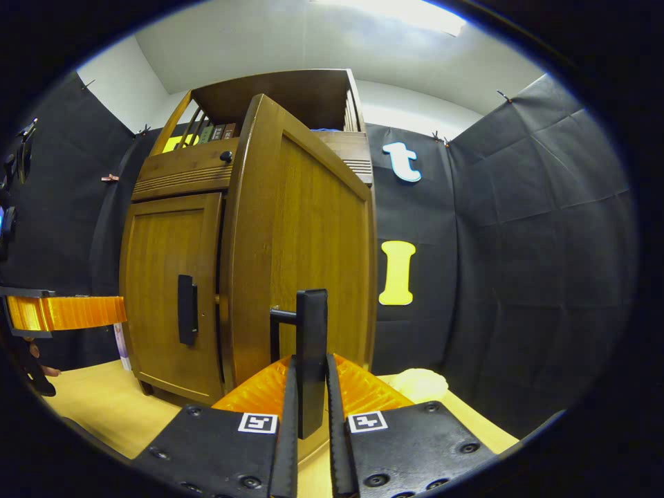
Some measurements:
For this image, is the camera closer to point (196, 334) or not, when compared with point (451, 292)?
Yes.
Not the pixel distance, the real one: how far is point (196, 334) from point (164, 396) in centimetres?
Somewhere around 36.6cm.
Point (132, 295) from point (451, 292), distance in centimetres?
I'd say 124.5cm.
